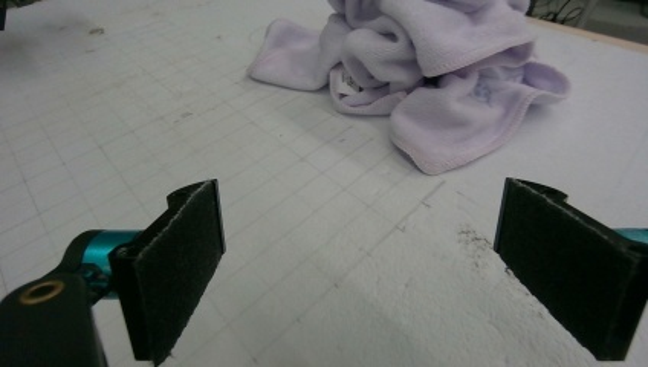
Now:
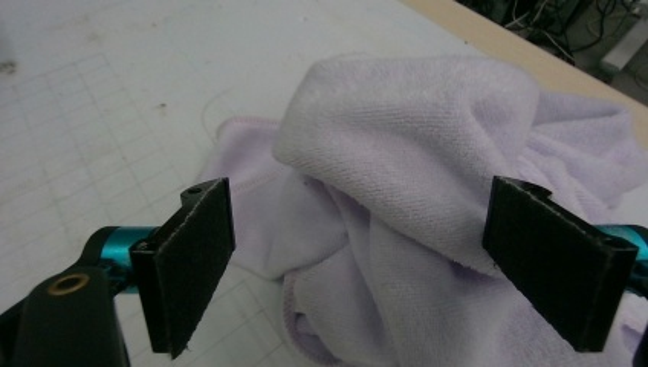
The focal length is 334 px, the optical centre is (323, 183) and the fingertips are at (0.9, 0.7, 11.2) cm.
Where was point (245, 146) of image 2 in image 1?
[286, 37]
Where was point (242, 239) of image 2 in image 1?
[294, 75]
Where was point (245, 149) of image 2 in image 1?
[287, 39]
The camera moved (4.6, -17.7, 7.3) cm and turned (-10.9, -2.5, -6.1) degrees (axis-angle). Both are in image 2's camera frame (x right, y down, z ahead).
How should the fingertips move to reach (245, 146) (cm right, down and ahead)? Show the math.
Match in image 1: (286, 37)
Lens distortion: small
Without the rotation = (286, 37) rotated by (10.9, 2.5, 6.1) degrees = (318, -49)
Shift in y = -49 - 146 = -195 px
Pixels from centre = -49 - 183 = -232 px
Depth = (focal length * move down - pixels from centre * move ahead) / shift = (334 * (-17.7) - (-232) * 7.3) / (-195) = (-5911.8 - (-1693.6)) / (-195) = -4218.2 / (-195) = 21.6 cm
Right of the camera = (x - centre x) * depth / focal length = (245 - 323) * 21.6 / 334 = -5.0 cm
Down from the camera = (y - centre y) * depth / focal length = (146 - 183) * 21.6 / 334 = -2.4 cm
From the fingertips = (right, down, depth) - fingertips = (-5.0, -2.4, 21.6) - (0.9, 0.7, 11.2) = (-5.9, -3.1, 10.4) cm
Would closing now pinch that exact spot? no
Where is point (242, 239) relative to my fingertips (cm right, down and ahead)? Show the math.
Match in image 1: (294, 75)
Lens distortion: small
Without the rotation = (294, 75) rotated by (10.9, 2.5, 6.1) degrees = (323, -2)
Shift in y = -2 - 239 = -241 px
Pixels from centre = -2 - 183 = -185 px
Depth = (focal length * move down - pixels from centre * move ahead) / shift = (334 * (-17.7) - (-185) * 7.3) / (-241) = (-5911.8 - (-1350.5)) / (-241) = -4561.3 / (-241) = 18.9 cm
Right of the camera = (x - centre x) * depth / focal length = (242 - 323) * 18.9 / 334 = -4.6 cm
Down from the camera = (y - centre y) * depth / focal length = (239 - 183) * 18.9 / 334 = 3.2 cm
From the fingertips = (right, down, depth) - fingertips = (-4.6, 3.2, 18.9) - (0.9, 0.7, 11.2) = (-5.5, 2.5, 7.7) cm
Would closing now pinch that exact spot? no
